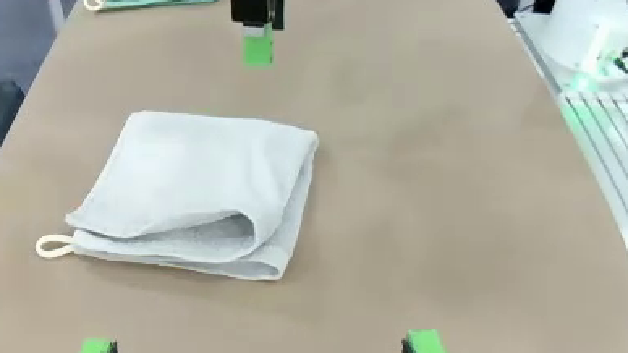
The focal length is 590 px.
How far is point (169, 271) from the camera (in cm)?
46.1
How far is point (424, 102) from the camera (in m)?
0.59
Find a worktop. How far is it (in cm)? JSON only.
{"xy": [424, 282], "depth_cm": 43.9}
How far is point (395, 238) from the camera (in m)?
0.47
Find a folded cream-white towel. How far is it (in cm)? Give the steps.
Location: (191, 198)
Edge pixels: (98, 177), (305, 206)
Apparent size = √((305 − 98)² + (206 − 177)²) = 209 px
Actual size ≈ 19.3 cm
Depth = focal length × actual size / apparent size = 590 × 19.3 / 209 = 54.5 cm
